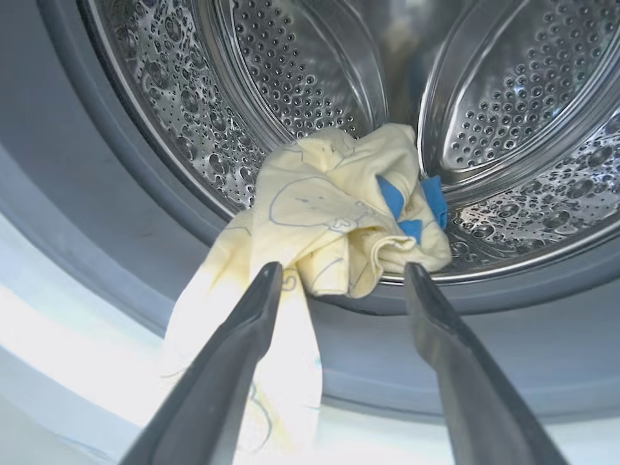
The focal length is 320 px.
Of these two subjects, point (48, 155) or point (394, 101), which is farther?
point (394, 101)

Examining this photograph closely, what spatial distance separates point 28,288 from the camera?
168 millimetres

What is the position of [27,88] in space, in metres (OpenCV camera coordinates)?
(-0.111, -0.057, 0.129)

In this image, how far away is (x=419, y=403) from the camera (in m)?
0.147

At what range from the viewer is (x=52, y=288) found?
0.537 feet

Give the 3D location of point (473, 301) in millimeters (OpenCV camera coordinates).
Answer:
(87, 37, 161)

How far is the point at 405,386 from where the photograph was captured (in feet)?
0.470

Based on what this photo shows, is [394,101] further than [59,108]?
Yes

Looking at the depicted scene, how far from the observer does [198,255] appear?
184mm

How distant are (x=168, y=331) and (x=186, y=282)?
0.024m

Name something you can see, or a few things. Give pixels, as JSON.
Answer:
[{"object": "clothes", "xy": [325, 212]}, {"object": "grey rubber ring", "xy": [92, 193]}, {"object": "shiny steel drum", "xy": [511, 97]}]

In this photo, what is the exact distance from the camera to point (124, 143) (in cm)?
17.8

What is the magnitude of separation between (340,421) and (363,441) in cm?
1.9

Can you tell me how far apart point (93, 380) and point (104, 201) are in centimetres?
11.4

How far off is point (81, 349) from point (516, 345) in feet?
0.759

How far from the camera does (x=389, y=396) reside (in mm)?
150

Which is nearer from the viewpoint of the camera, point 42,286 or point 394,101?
point 42,286

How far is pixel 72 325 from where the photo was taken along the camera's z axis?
0.599 ft
